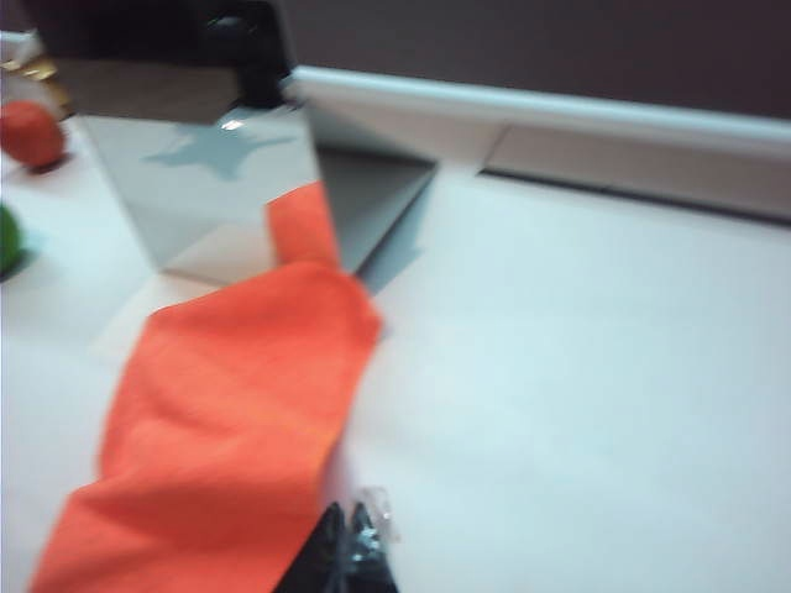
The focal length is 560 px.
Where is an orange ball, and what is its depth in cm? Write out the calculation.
Location: (31, 136)
Endpoints: (32, 101), (32, 166)
Apparent size = 166 − 101 = 65 px
Real size ≈ 7.0 cm
Distance = focal length × real size ÷ apparent size = 560 × 7.0 ÷ 65 = 60.3 cm
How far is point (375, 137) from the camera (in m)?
0.529
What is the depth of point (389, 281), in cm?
46.3
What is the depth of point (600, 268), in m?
0.445
